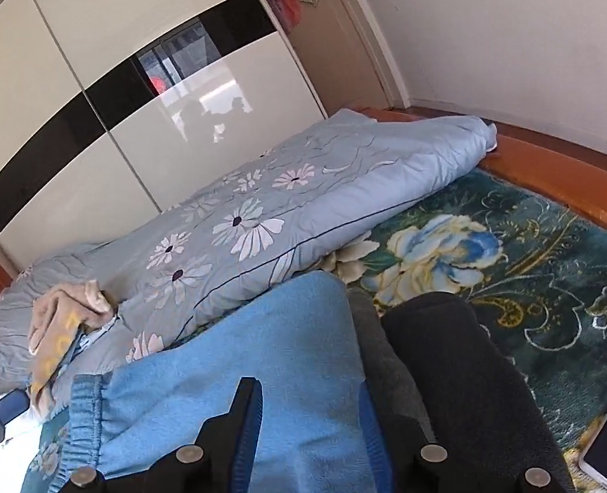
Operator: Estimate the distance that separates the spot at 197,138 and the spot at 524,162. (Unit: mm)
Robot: around 1624 mm
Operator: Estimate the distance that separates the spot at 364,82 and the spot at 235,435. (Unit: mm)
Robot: around 3776 mm
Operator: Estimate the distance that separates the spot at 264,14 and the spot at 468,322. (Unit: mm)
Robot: around 1909 mm
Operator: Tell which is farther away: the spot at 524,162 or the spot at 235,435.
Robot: the spot at 524,162
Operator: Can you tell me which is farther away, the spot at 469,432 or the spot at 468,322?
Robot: the spot at 468,322
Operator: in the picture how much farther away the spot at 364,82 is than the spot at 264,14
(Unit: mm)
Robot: around 1775 mm
